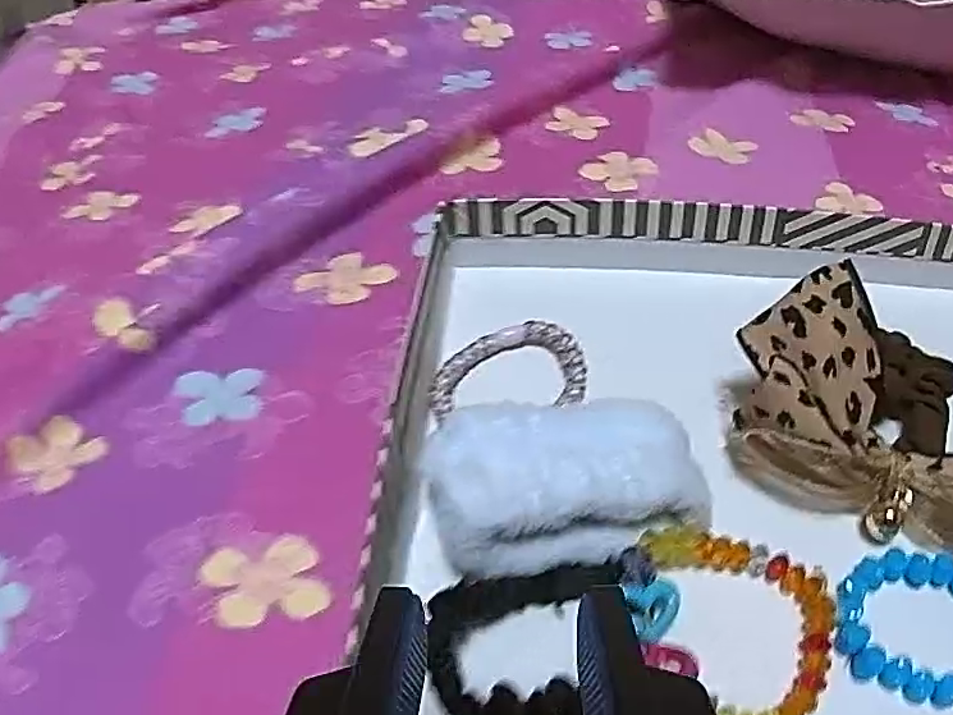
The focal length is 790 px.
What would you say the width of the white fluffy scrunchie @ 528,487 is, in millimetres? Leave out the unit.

47

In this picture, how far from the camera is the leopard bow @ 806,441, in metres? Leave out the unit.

0.241

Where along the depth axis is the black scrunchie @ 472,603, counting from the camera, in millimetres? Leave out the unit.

224

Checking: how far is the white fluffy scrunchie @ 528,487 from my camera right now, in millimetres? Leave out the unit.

216

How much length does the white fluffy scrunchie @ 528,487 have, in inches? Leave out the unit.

3.1

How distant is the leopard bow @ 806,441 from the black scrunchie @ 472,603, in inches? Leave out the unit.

4.6

